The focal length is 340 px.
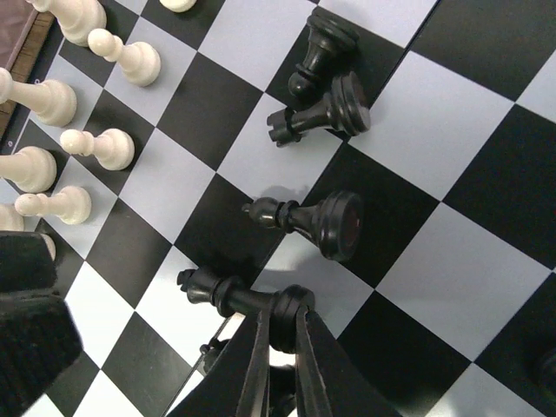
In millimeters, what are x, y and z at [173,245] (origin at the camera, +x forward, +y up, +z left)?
(125, -14, 38)

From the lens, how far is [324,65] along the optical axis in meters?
0.099

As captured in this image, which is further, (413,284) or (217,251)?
(217,251)

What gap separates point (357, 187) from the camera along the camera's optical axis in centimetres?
10.3

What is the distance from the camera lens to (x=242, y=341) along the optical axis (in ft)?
0.236

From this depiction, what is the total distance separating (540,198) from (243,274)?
8.8 centimetres

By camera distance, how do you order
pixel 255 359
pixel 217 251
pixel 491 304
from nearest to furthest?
pixel 255 359, pixel 491 304, pixel 217 251

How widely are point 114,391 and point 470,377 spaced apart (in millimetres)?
129

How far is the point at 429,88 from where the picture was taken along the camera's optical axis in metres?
0.096

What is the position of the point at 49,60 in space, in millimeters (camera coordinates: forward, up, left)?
(147, 65, 99)

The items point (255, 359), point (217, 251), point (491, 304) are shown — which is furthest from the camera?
point (217, 251)

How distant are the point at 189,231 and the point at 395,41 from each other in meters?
0.091

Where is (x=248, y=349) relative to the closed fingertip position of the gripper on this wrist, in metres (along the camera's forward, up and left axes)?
(-0.027, 0.006, 0.007)

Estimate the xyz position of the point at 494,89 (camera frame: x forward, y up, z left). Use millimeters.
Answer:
(90, 32, -59)

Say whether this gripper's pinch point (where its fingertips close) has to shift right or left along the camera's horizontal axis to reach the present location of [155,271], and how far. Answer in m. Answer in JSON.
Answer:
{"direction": "left", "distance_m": 0.047}

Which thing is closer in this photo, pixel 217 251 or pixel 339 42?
pixel 339 42

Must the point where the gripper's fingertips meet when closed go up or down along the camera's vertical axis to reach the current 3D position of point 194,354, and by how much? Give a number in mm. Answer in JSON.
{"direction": "down", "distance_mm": 18}

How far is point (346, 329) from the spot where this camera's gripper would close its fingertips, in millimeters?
22

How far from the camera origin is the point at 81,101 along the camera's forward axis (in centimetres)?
14.0

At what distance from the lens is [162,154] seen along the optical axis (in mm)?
126

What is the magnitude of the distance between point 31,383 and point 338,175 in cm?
8.8

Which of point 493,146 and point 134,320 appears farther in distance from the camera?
point 134,320

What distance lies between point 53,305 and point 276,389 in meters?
0.075

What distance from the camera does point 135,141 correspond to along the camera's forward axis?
131 millimetres

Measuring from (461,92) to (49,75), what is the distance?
16.2cm

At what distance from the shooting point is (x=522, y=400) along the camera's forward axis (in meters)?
0.088

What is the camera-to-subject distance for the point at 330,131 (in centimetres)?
10.5
